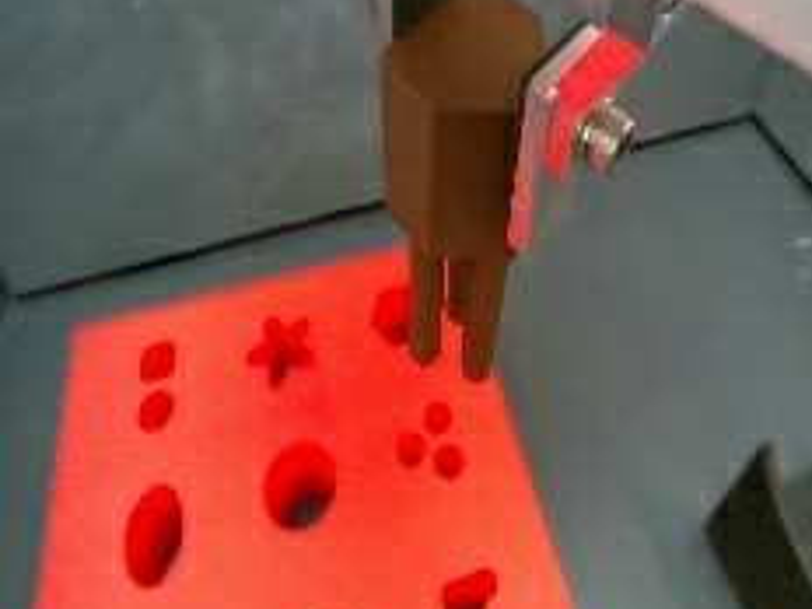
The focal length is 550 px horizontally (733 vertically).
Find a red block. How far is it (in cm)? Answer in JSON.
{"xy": [264, 505], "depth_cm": 26.6}
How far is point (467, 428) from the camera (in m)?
0.291
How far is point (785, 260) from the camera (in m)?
0.434
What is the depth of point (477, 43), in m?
0.135
